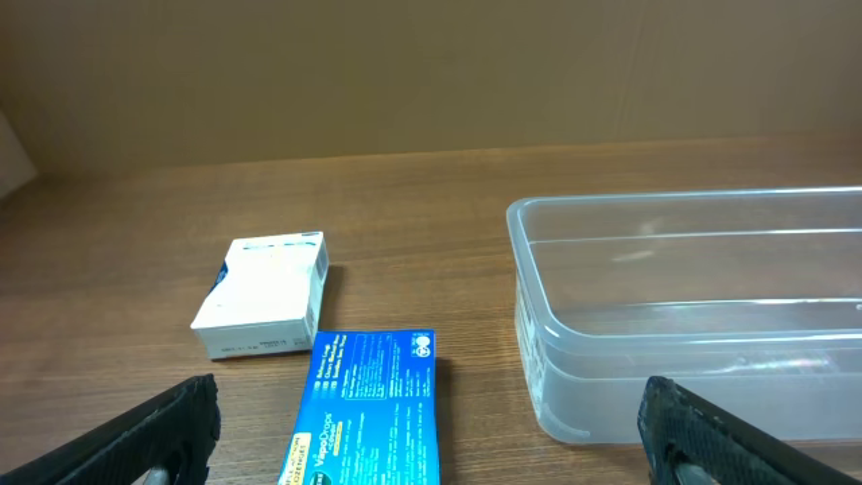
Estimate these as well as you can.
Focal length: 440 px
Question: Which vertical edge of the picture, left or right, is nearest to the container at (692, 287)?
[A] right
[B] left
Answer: A

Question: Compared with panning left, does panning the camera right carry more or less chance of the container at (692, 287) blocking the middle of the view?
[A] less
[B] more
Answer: B

